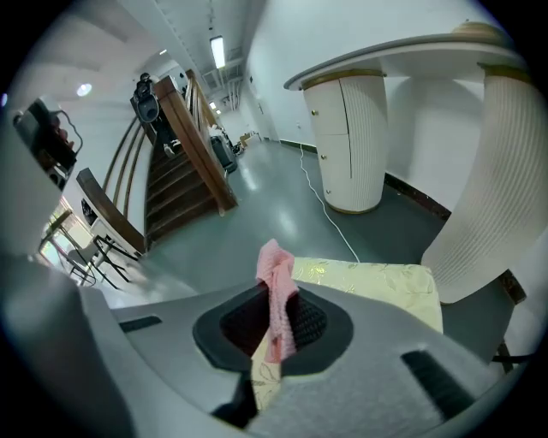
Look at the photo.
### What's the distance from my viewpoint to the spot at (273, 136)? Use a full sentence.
Relative to the camera, the spot at (273, 136) sits at a depth of 3.38 m.

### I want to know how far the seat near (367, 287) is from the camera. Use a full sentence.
The seat near (367, 287) sits 0.13 m from the camera.

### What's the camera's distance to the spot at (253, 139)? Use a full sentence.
In this image, the depth of the spot at (253, 139) is roughly 5.17 m.

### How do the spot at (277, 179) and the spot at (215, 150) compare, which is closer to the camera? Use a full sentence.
Between the spot at (277, 179) and the spot at (215, 150), the one that comes first in depth is the spot at (277, 179).

